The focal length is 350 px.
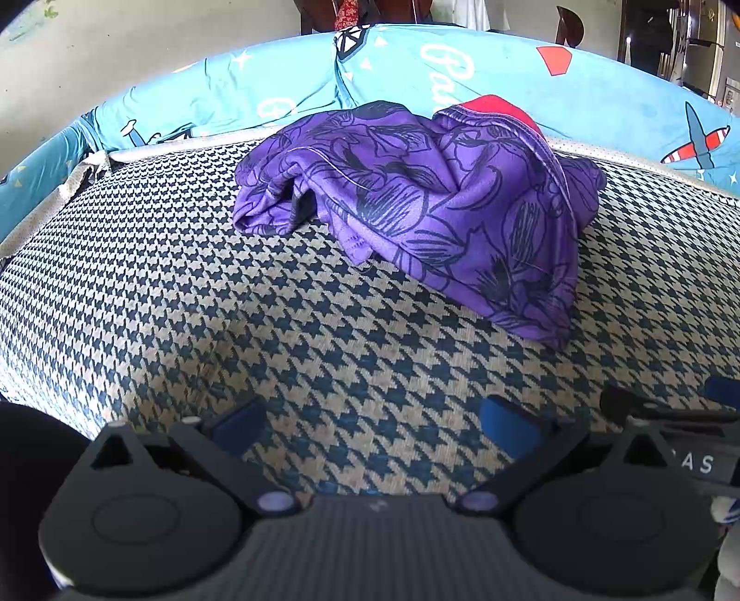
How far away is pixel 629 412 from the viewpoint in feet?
0.416

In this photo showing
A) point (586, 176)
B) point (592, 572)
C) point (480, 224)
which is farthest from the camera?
point (586, 176)

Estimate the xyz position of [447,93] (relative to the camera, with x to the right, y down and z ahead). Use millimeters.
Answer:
(106, -340, 431)

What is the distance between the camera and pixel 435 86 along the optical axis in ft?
1.408

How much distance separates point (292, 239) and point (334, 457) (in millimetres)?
216

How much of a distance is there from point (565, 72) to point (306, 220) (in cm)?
44.9

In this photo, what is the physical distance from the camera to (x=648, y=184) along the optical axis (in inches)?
13.92

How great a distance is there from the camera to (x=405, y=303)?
25.8 cm

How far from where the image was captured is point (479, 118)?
0.261m

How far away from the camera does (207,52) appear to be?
3.444 feet

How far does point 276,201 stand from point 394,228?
166 mm

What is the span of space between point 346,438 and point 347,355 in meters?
0.059

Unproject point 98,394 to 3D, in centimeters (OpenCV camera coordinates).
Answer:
(-24.1, 6.5, 22.0)

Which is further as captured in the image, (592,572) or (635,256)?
(635,256)

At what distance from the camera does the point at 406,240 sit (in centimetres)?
21.4

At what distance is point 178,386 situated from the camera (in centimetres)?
22.0

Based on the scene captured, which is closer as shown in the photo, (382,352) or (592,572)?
(592,572)

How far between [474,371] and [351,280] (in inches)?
4.83

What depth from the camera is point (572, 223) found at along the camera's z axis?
0.207 metres

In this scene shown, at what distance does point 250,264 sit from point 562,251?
0.267 metres

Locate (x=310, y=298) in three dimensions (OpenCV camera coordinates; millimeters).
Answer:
(-53, -16, 268)

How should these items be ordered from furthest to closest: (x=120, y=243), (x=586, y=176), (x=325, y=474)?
(x=120, y=243) > (x=586, y=176) > (x=325, y=474)

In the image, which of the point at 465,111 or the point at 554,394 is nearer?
the point at 554,394
